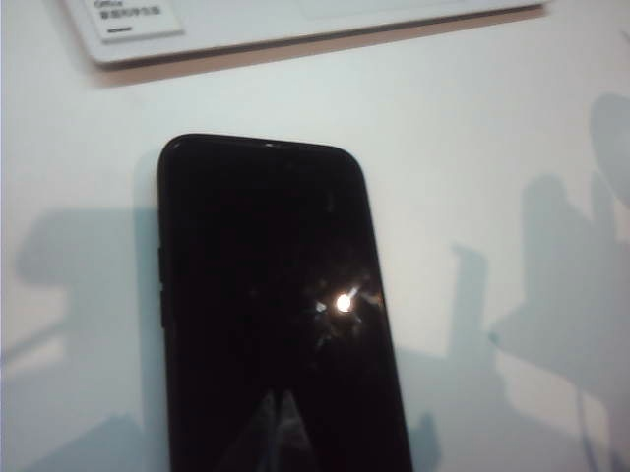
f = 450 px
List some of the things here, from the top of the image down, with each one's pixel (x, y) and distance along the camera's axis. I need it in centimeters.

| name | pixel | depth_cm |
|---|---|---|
| silver laptop | [112, 31] | 15.9 |
| black smartphone | [280, 351] | 15.0 |

